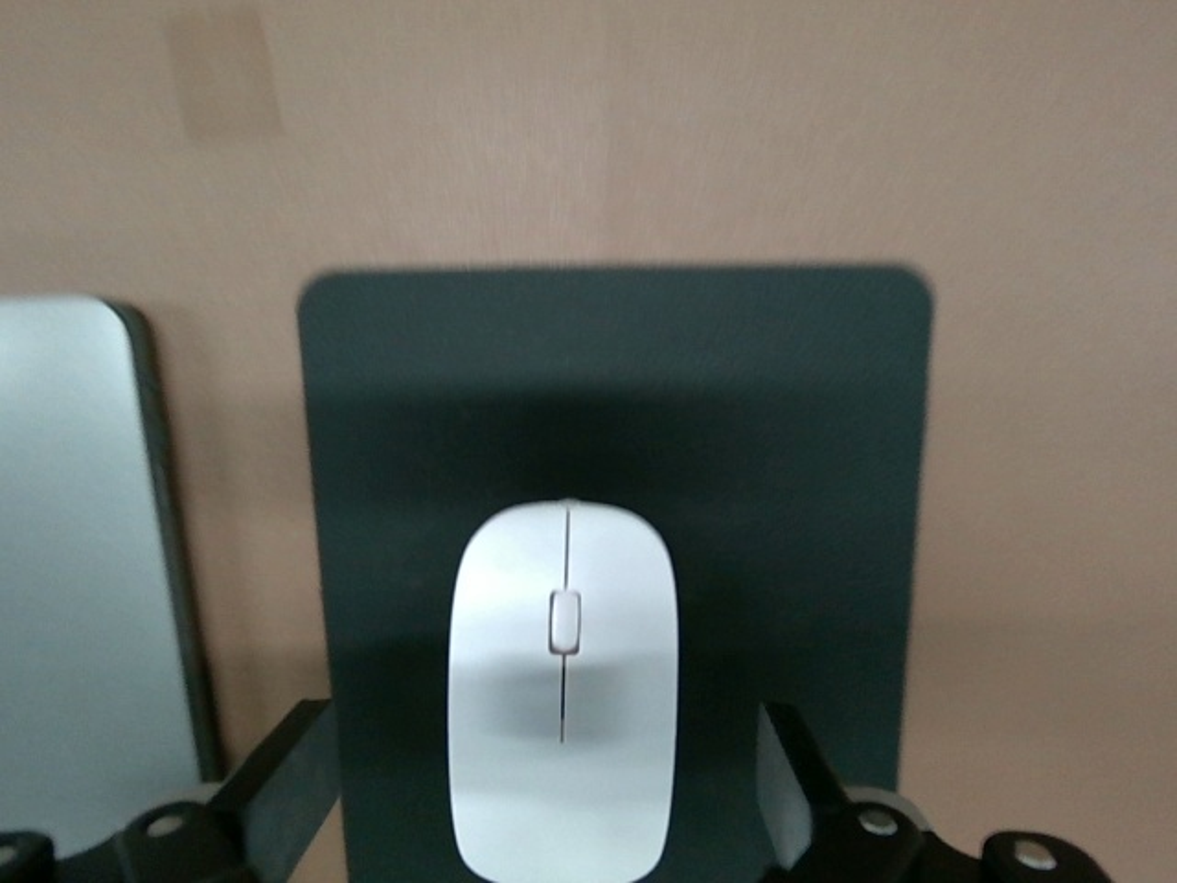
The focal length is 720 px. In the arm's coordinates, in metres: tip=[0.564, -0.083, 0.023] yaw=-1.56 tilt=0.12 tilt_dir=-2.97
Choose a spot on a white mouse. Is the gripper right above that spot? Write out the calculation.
White mouse: pixel (565, 615)
Going straight down, the gripper lands at: (553, 662)
Offset right in the image ~ 0.004 m
Offset up in the image ~ 0.014 m
Image right, in the arm's axes = (cos(yaw), sin(yaw)) = (cos(-1.56), sin(-1.56)) = (0.011, -1.000)
Image up, in the arm's axes = (-sin(yaw), cos(yaw)) = (1.000, 0.011)
Move = offset right * image right + offset up * image up = 0.004 * (0.011, -1.000) + 0.014 * (1.000, 0.011) = (0.014, -0.004) m
New position = tip + move = (0.564, -0.083) + (0.014, -0.004) = (0.578, -0.087) m
Distance to move = sqrt(0.014**2 + (-0.004)**2) = 0.015 m
Lined up (within 0.02 m)? 0.015 < 0.02, so yes
